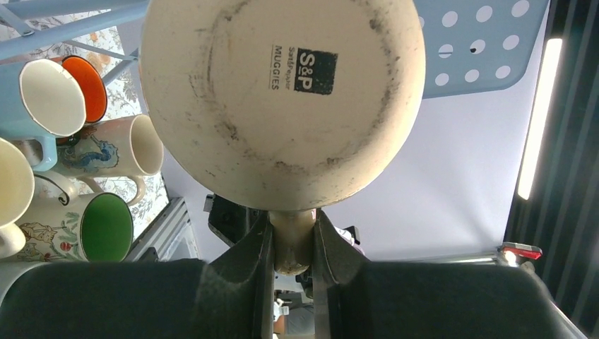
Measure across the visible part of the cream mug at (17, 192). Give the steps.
Real span ≈ 10.5 cm
Edges: (17, 149), (17, 251)
Span in pixels = 251 − 149 = 102 px
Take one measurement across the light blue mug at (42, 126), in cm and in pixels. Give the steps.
Real span ≈ 11.9 cm
Edges: (42, 59), (42, 171)
Span in pixels = 171 − 59 = 112 px
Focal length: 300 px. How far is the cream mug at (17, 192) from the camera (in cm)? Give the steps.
Distance = focal length × real span / span in pixels = 300 × 10.5 / 102 = 30.9 cm
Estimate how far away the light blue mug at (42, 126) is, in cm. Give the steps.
Distance = focal length × real span / span in pixels = 300 × 11.9 / 112 = 31.9 cm
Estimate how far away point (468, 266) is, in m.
0.034
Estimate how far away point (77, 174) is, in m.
0.434
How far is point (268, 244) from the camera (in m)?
0.099
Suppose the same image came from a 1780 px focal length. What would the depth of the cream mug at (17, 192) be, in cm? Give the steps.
Distance = focal length × real span / span in pixels = 1780 × 10.5 / 102 = 183.2 cm
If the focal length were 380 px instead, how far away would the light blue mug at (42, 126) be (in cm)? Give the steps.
Distance = focal length × real span / span in pixels = 380 × 11.9 / 112 = 40.4 cm
